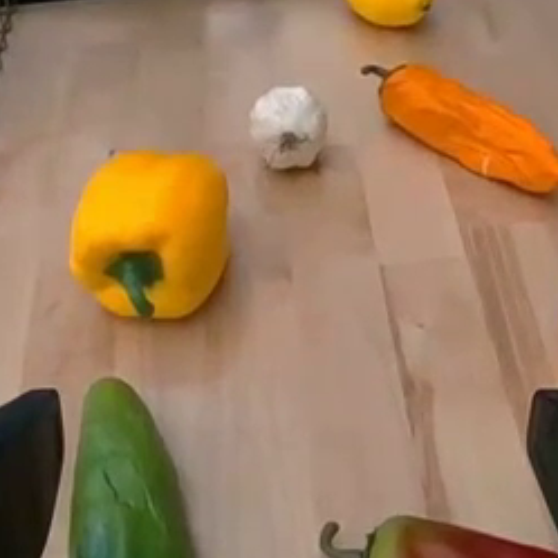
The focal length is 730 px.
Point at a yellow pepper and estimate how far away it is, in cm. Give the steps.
Pixel: (153, 231)
Edge pixels: (145, 316), (155, 150)
Size in the image = √((155 - 145)² + (316 - 150)²) = 166 px
Actual size ≈ 8.0 cm
Depth = focal length · actual size / size in the image = 730 · 8.0 / 166 = 35.2 cm
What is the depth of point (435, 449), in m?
0.322
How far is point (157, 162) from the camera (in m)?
0.349
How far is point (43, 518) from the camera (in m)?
0.099
